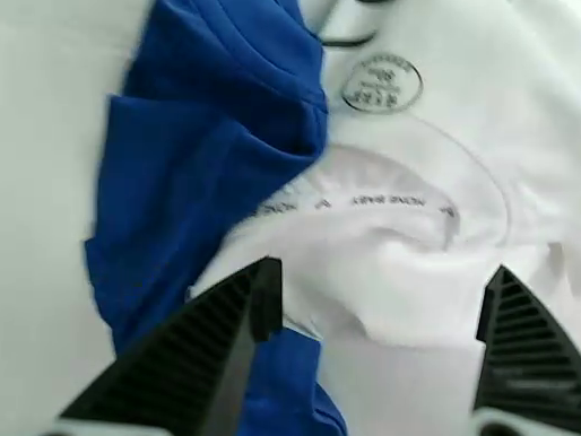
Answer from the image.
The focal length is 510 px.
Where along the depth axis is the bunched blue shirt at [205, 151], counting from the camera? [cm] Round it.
I'd estimate 22 cm.

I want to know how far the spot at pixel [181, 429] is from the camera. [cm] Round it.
Close to 8 cm.

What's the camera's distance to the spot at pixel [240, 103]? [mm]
Around 212 mm.

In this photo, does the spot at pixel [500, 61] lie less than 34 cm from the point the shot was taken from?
yep

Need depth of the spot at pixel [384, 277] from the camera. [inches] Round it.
Looks like 8 in.

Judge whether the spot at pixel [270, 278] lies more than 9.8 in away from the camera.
nope

